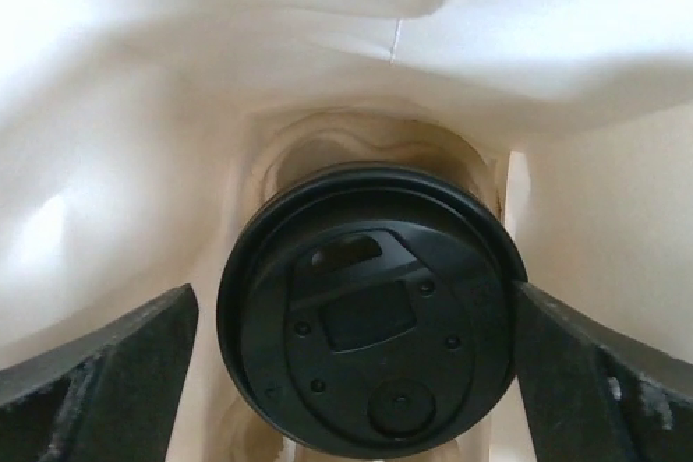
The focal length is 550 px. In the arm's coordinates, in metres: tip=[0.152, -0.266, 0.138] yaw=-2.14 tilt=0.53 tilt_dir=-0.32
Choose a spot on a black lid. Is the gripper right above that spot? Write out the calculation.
Black lid: at (364, 304)
Spot straight below the gripper: (351, 290)
Gap right in the picture: about 0.004 m
Gap up in the picture: about -0.001 m
Picture right, in the arm's axes = (cos(yaw), sin(yaw)) = (cos(-2.14), sin(-2.14)) = (-0.539, -0.842)
Picture up, in the arm's axes = (-sin(yaw), cos(yaw)) = (0.842, -0.539)
Move = gap right * picture right + gap up * picture up = 0.004 * (-0.539, -0.842) + (-0.001) * (0.842, -0.539) = (-0.003, -0.003) m
Goal = tip + move = (0.152, -0.266) + (-0.003, -0.003) = (0.149, -0.269) m
Length of the move = sqrt((-0.003)^2 + (-0.003)^2) = 0.004 m
Lined up (within 0.02 m)? 0.004 < 0.02, so yes
